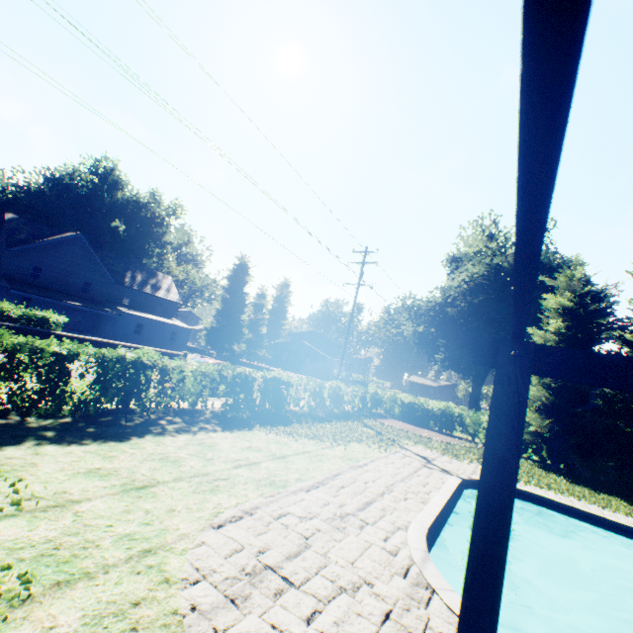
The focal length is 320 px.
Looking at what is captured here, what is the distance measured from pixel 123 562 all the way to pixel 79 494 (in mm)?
1744

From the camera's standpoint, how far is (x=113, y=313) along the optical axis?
3712 centimetres

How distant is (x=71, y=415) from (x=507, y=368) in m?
9.23

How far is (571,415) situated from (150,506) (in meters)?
19.6

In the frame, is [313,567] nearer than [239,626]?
No

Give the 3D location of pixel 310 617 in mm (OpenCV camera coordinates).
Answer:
(-70, 3269, 3436)

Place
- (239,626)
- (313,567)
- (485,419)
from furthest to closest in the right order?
(485,419) → (313,567) → (239,626)

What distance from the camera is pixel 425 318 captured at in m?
39.1

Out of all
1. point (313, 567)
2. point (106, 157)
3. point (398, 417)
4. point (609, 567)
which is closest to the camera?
point (313, 567)

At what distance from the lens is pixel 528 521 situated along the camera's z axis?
11.1 metres

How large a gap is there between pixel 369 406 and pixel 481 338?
23.0 m

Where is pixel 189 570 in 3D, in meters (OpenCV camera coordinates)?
(-1.49, 2.97, 3.71)

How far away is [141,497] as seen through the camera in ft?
16.4

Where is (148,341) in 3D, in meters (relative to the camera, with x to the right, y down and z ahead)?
(-21.87, 3.29, 41.28)

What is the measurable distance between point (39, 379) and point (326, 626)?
744 centimetres

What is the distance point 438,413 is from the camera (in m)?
23.2

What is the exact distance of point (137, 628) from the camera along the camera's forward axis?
2.87 m

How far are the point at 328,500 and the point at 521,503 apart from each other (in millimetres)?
8972

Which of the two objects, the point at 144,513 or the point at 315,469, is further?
the point at 315,469

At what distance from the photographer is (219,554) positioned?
13.5 ft

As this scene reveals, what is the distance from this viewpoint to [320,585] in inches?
157

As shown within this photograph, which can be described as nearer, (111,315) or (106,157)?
(111,315)

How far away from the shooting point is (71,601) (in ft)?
9.75
